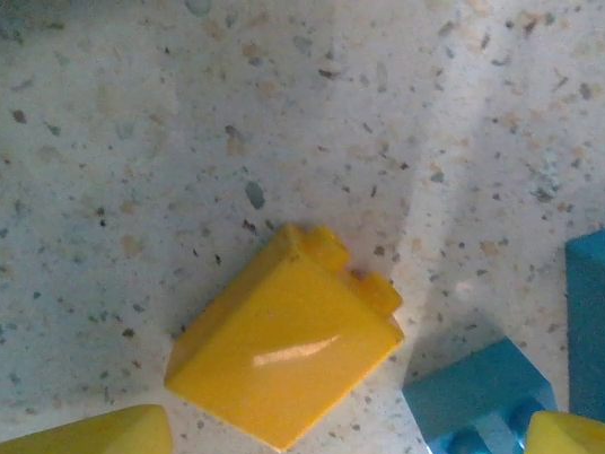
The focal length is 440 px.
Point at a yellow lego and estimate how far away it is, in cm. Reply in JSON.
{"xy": [299, 328], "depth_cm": 8.5}
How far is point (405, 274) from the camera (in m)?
0.101
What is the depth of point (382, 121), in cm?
8.6
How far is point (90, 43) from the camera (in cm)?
7.2
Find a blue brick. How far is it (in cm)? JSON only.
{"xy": [472, 409], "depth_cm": 10.2}
